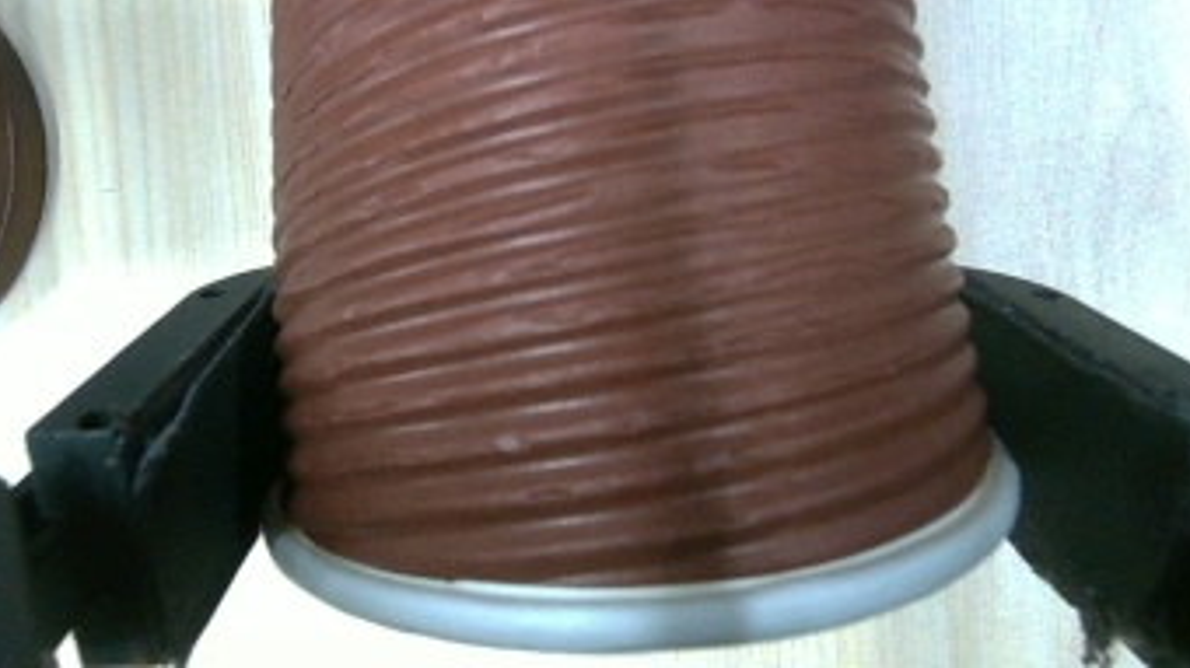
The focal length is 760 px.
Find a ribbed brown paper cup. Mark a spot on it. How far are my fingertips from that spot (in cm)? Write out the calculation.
Where the fingertips would meet: pixel (617, 299), depth ≈ 11.4 cm
Ribbed brown paper cup: pixel (628, 382), depth ≈ 5.8 cm
Ahead = object depth − fingertip depth = 5.8 − 11.4 = -5.6 cm
Right of the fingertips ≈ -0.4 cm
Down from the fingertips ≈ 0.3 cm
Straight-line distance = √(ahead² + right² + down²) = √((-5.6)² + (-0.4)² + 0.3²) = 5.6 cm
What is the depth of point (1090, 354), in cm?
6.8
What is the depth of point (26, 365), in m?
0.212
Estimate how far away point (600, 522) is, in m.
0.057
